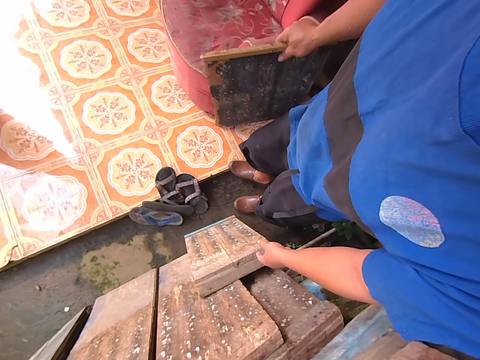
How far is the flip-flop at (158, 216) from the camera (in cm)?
114.2
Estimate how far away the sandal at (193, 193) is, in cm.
118.3
